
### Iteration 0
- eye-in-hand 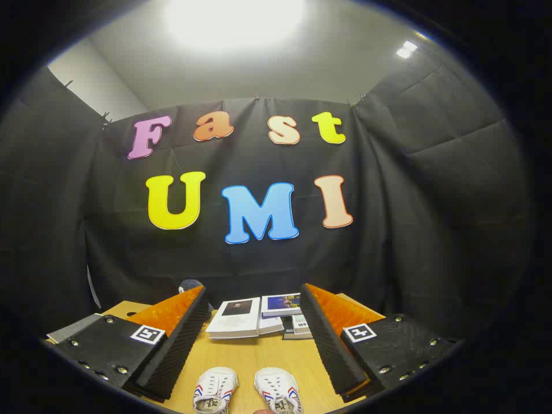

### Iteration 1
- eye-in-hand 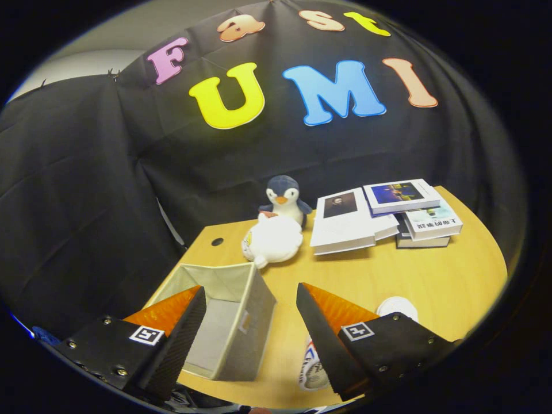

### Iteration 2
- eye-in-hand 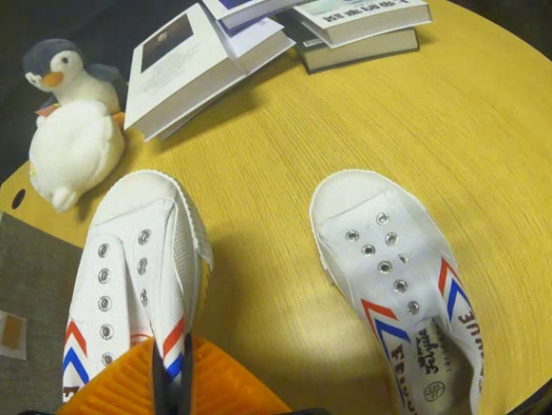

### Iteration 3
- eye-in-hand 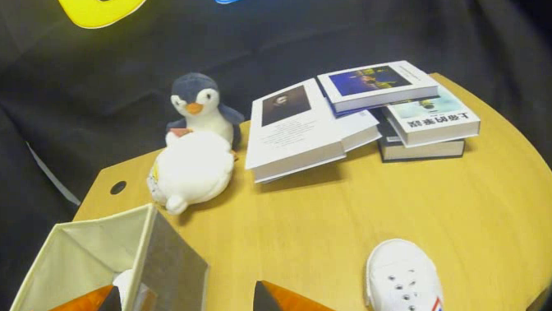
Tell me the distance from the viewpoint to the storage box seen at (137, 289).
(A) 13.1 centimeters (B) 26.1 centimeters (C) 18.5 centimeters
C
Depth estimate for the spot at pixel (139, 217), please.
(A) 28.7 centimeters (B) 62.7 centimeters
A
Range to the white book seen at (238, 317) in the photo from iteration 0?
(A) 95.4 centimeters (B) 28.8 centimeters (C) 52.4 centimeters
C
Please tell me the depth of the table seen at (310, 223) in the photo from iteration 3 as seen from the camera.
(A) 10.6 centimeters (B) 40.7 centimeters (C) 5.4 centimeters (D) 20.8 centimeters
B
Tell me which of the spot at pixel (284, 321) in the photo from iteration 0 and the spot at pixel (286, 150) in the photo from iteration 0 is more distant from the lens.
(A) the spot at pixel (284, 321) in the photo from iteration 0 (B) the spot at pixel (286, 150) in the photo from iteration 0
B
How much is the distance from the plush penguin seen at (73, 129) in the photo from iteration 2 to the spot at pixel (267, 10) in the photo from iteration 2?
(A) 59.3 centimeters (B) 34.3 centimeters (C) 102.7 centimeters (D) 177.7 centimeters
B
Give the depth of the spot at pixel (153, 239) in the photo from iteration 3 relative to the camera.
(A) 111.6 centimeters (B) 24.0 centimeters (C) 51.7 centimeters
B
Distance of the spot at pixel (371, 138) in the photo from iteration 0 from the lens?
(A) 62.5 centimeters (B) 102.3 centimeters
B
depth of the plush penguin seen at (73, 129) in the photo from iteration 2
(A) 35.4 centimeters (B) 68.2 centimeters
A
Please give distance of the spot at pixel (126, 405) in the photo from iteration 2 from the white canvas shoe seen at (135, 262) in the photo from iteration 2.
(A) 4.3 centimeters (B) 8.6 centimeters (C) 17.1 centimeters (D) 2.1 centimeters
B
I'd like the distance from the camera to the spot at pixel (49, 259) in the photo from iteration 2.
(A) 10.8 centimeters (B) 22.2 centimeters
B
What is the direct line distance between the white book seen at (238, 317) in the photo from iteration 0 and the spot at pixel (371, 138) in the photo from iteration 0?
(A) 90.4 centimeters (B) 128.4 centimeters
B
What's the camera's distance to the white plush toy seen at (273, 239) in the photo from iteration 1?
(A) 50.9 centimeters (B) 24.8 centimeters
A
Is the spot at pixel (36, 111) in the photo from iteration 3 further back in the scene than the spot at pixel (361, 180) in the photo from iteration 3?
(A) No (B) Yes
B
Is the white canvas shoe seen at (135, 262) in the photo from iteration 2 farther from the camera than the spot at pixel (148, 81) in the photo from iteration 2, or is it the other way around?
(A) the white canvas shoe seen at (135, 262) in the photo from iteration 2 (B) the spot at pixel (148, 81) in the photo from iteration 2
B
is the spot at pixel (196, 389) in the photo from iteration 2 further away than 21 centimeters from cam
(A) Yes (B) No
B
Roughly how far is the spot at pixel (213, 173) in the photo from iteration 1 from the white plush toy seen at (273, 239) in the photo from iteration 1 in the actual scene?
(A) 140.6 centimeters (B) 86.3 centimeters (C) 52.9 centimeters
C
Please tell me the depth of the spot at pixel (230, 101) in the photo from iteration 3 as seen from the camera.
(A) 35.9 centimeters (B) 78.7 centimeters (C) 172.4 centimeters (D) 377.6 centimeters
B
